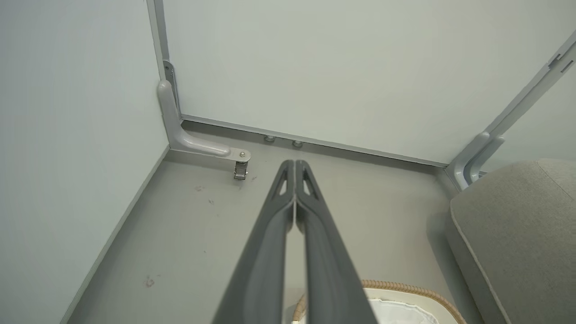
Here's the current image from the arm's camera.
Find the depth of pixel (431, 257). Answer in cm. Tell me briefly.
Estimated at 58.5 cm.
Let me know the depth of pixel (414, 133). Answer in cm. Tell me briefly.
Maybe 68.9 cm.
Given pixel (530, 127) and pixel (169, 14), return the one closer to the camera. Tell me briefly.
Should be pixel (169, 14).
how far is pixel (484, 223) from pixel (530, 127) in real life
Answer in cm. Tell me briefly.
That's roughly 45.9 cm.
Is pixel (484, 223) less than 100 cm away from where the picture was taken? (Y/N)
Y
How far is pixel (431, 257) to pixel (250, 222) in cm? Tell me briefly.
About 49.7 cm apart.
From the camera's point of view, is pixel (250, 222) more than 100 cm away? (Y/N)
N
